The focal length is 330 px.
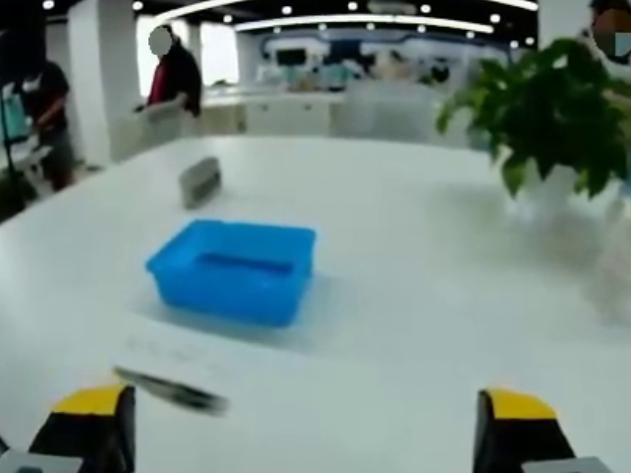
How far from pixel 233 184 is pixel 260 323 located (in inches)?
17.58

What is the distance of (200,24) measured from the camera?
459.8 centimetres

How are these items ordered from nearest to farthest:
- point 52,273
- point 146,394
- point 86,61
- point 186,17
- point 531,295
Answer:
point 146,394 < point 531,295 < point 52,273 < point 86,61 < point 186,17

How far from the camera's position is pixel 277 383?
26.7 cm

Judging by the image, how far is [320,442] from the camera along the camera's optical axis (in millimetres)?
216

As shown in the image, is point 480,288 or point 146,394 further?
point 480,288

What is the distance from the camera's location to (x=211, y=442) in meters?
0.210

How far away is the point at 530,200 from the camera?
0.499 m

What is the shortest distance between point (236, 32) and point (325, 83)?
1.833 meters

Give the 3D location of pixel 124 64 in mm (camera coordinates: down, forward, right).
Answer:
(-2135, 3217, -2366)

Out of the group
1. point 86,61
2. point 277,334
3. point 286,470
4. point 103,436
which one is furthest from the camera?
point 86,61

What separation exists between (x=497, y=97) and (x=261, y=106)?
2558mm

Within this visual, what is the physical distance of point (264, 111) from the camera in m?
2.735

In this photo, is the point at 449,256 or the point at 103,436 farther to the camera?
the point at 449,256

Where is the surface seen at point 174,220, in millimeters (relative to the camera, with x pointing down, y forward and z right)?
(-27, 553, -251)

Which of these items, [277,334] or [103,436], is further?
[277,334]

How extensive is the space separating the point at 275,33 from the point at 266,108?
3042 mm

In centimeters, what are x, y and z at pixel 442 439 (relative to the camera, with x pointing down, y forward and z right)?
(15.8, 21.0, 10.0)

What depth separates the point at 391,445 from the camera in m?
0.210

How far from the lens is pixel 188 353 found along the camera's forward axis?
0.957 feet

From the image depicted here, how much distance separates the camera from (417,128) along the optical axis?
1.687m

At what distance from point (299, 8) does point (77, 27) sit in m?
3.446

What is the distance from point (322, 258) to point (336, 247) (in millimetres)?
36
